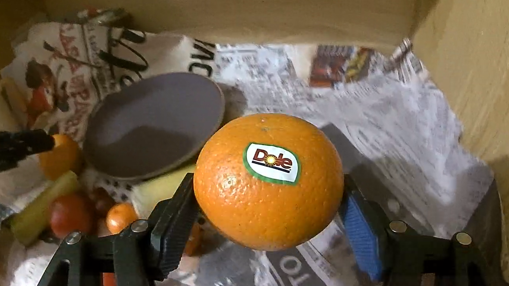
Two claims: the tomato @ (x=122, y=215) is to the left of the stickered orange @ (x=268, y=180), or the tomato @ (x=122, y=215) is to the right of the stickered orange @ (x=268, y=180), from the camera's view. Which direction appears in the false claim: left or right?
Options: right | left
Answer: right
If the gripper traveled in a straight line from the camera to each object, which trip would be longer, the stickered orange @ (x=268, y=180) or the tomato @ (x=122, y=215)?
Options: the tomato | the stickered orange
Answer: the tomato
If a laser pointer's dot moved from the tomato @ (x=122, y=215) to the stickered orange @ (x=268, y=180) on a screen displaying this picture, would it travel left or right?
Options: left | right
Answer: right
